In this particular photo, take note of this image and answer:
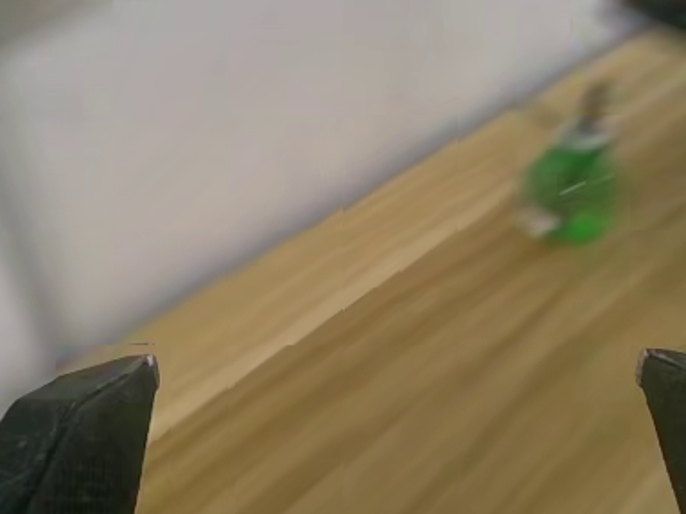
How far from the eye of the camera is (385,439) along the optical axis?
0.29 metres

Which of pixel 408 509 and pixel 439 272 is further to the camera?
pixel 439 272

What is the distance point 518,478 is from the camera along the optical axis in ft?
0.88

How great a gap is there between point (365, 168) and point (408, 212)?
0.198ft

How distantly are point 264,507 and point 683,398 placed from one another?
0.678 ft

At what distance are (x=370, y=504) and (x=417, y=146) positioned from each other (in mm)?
278

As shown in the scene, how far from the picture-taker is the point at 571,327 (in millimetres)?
326

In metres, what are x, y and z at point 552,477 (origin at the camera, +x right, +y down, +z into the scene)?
(0.082, 0.086, 0.268)

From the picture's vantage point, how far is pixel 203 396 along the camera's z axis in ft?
1.02

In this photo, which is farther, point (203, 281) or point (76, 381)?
point (203, 281)

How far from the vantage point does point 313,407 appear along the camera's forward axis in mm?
302

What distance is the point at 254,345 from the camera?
0.33 meters

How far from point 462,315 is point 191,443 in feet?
0.46

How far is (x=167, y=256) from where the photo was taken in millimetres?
343

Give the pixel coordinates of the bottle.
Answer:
(571,184)

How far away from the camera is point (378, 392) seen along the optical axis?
30.6cm

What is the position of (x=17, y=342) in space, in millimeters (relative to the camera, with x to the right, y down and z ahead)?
(-135, 35, 288)

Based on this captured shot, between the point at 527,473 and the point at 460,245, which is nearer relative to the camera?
the point at 527,473
